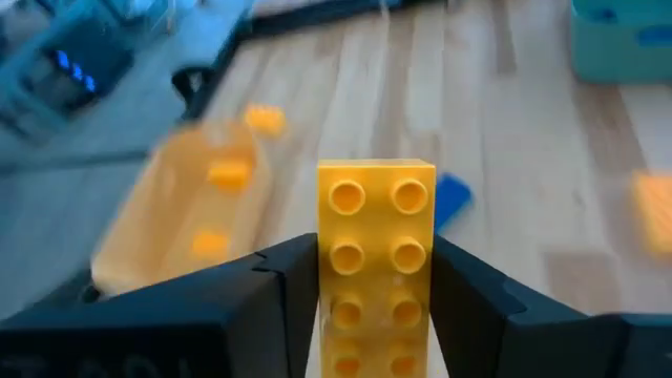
Operator: Please say if the yellow block at pixel (652, 185) is on the left or right of the tool. Tell me briefly.
Robot: Right, that's it.
Operator: Am I supposed to move up or down in my camera frame to point at the yellow brick at pixel (374, 192)? Answer in a sentence.
Robot: Shift up, then it points at the yellow brick at pixel (374, 192).
Operator: Along the approach direction, how far must the gripper still advance to reach the yellow block at pixel (652, 185)? Tell me briefly.
Robot: Close to 6.1 inches.
